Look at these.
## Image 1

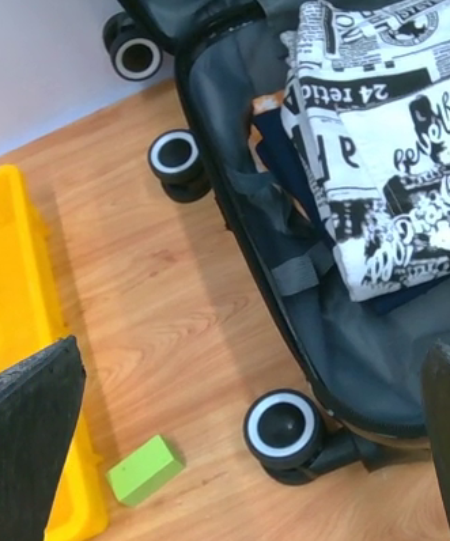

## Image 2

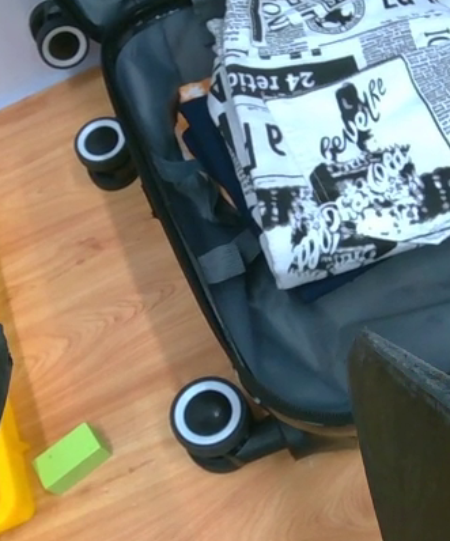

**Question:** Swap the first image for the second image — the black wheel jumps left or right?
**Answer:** Left

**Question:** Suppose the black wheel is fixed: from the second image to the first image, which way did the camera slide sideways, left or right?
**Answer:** Left

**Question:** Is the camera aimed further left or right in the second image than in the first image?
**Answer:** Right

